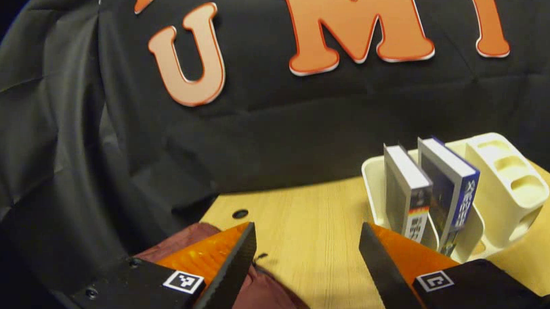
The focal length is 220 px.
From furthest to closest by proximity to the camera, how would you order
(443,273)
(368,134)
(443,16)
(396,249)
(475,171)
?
1. (368,134)
2. (443,16)
3. (475,171)
4. (396,249)
5. (443,273)

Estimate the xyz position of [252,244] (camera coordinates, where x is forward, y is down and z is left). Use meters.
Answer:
(0.141, 0.072, 0.017)

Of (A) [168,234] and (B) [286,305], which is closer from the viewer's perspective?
(B) [286,305]

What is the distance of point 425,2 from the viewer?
28.3 cm

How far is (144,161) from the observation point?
75.3 centimetres

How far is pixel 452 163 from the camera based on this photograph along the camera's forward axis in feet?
0.714

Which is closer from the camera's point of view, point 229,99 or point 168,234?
point 229,99

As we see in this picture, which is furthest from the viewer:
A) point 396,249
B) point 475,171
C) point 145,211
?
point 145,211

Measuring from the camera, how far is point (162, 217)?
29.29 inches

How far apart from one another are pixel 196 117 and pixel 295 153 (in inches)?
13.24

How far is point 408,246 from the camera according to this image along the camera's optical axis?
9.9 centimetres

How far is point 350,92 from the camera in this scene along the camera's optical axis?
19.41 inches

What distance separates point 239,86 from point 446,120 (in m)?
0.596

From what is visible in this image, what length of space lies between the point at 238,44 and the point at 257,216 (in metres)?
0.561

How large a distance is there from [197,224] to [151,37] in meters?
0.659

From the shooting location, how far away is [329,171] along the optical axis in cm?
66.2

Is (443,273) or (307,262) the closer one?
(443,273)

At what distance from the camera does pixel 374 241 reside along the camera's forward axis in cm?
11.5

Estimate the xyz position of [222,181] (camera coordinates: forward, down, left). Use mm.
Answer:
(774, 113, 193)

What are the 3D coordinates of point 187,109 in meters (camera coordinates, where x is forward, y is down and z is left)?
(0.643, -0.157, 0.282)

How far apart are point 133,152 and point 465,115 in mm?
1139

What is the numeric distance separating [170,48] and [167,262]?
2.200 ft

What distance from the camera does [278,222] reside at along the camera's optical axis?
591 millimetres
